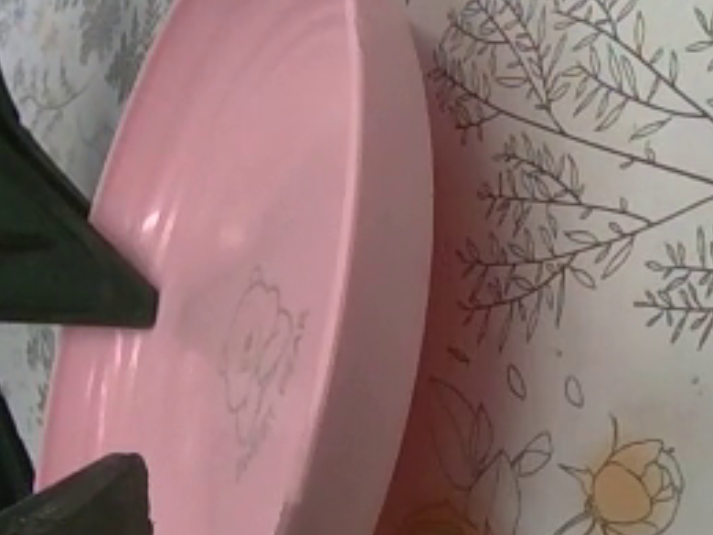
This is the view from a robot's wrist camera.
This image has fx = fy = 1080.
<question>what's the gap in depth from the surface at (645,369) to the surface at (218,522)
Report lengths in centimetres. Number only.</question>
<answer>9.7</answer>
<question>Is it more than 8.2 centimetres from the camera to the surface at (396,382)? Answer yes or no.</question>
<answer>Yes</answer>
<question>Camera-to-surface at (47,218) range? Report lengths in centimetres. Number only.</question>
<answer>31.9</answer>
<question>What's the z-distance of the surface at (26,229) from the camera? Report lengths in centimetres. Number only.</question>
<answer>31.9</answer>
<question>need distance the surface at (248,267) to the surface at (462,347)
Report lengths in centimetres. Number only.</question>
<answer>8.6</answer>
